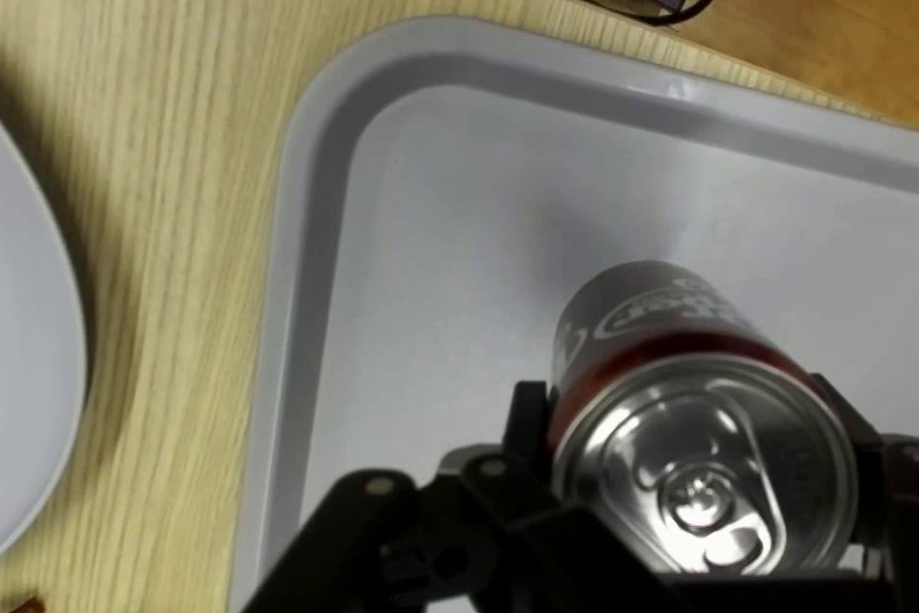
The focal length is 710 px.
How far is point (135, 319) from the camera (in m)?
0.259
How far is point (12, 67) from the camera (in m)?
0.229
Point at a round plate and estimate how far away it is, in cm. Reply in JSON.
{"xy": [0, 359], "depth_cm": 25.5}
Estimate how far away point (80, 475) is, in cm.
27.7
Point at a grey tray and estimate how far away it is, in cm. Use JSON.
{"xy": [507, 161], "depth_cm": 25.1}
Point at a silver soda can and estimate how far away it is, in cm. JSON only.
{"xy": [701, 444], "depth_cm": 13.4}
